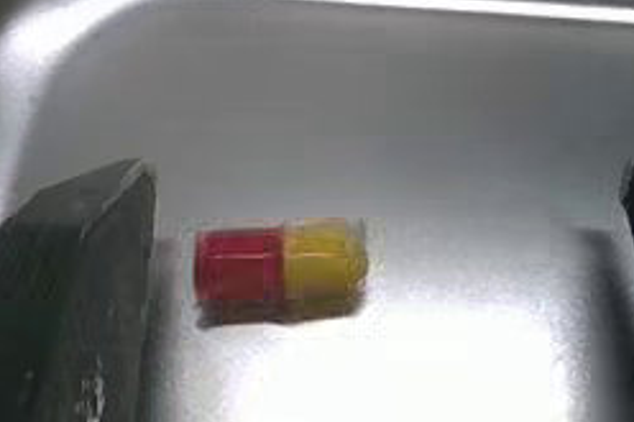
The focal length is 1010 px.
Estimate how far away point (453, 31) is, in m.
0.129
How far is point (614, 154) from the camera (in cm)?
11.9
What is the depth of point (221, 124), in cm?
12.3
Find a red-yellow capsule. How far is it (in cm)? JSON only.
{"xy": [300, 272], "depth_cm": 10.6}
